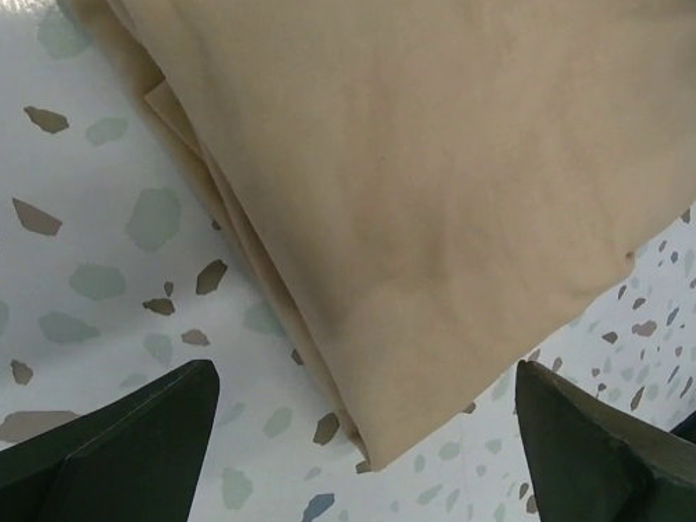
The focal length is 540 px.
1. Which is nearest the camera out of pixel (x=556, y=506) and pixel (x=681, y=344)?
Pixel (x=556, y=506)
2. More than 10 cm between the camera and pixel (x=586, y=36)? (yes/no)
Yes
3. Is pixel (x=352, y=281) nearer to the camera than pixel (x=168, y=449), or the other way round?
Pixel (x=168, y=449)
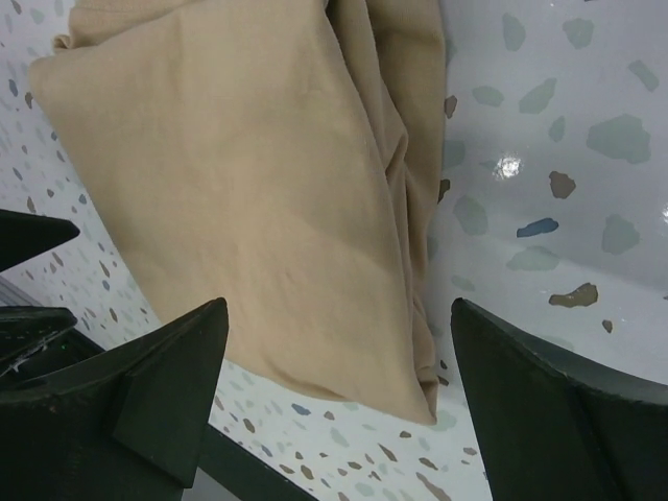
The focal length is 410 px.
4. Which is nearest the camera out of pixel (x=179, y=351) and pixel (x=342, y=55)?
Pixel (x=179, y=351)
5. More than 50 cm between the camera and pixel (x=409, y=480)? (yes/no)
No
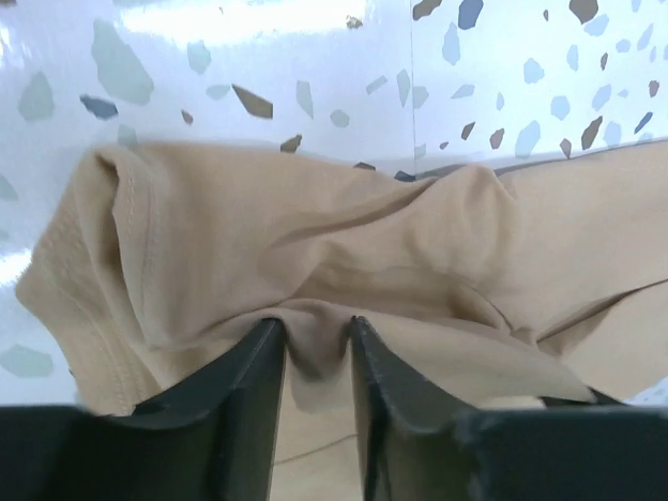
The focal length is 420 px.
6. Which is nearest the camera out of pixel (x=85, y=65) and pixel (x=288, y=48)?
Pixel (x=85, y=65)
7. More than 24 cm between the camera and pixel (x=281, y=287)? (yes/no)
No
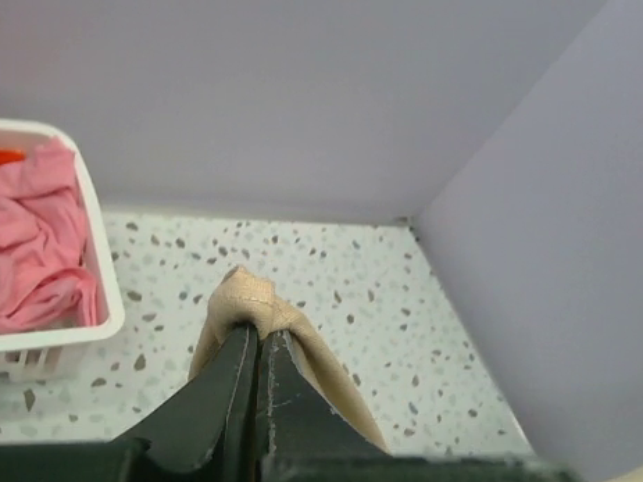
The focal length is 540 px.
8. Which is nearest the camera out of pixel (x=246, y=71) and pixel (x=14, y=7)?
Pixel (x=14, y=7)
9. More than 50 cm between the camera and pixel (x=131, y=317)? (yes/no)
Yes
